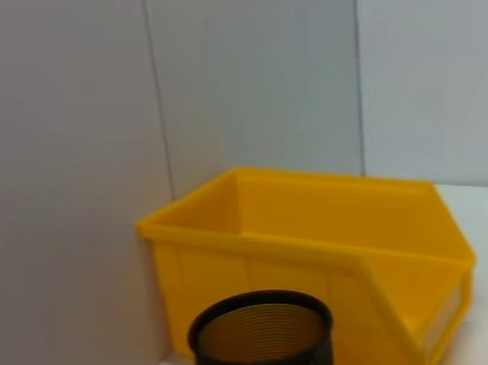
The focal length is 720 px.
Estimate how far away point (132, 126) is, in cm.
51.4
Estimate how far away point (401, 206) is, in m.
0.565
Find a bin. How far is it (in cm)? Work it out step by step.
Pixel: (377, 247)
Edges: (157, 274), (470, 298)
Span in the image = √((470 - 157)² + (298 - 274)²) = 314 px
Real span ≈ 23.7 cm
Distance from the camera = focal length · real span / span in the image = 720 · 23.7 / 314 = 54.3 cm
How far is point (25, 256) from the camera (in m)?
0.436
